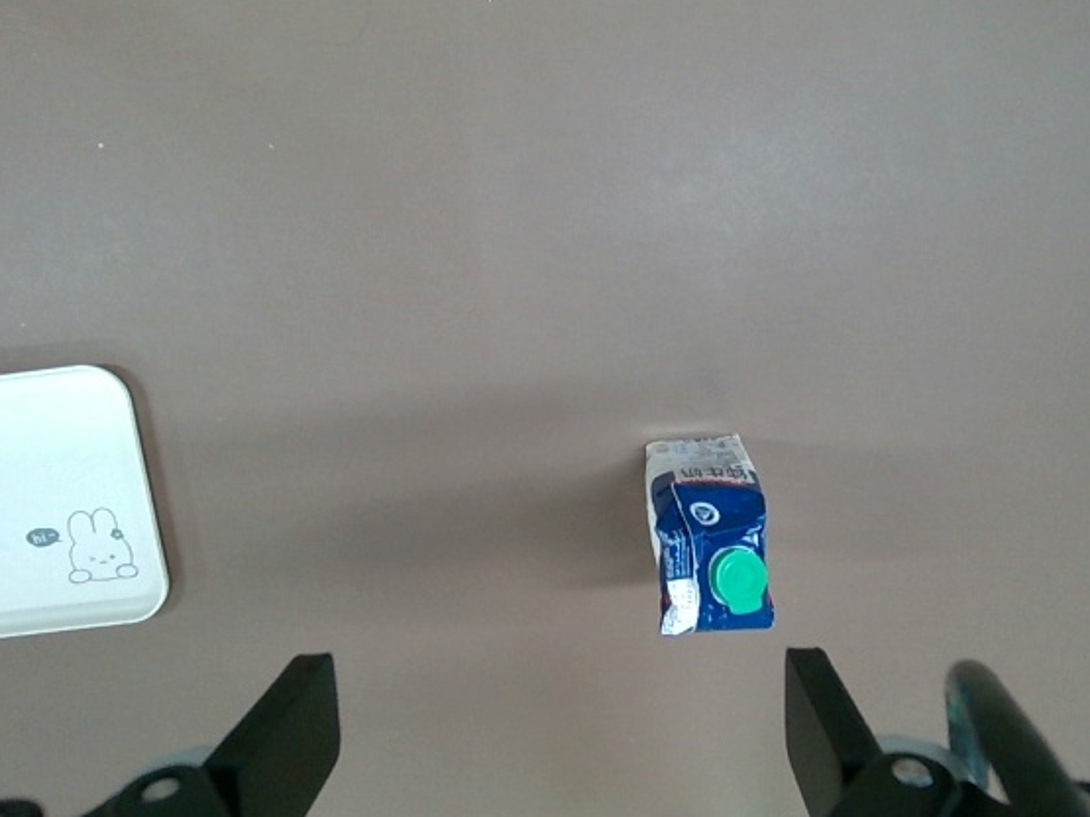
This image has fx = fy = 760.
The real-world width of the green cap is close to three centimetres.
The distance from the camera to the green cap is forty-three centimetres.
